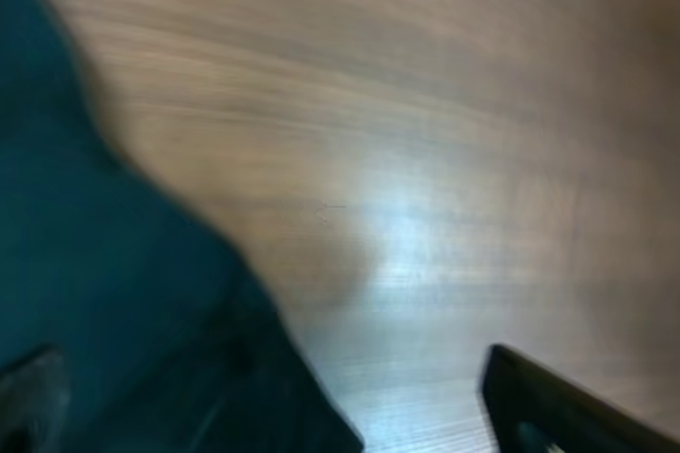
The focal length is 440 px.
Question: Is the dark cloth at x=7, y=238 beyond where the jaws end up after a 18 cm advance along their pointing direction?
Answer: No

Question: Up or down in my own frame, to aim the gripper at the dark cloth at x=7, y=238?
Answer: Down

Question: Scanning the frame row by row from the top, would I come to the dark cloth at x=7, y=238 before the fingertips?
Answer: Yes

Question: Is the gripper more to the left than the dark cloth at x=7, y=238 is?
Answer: No

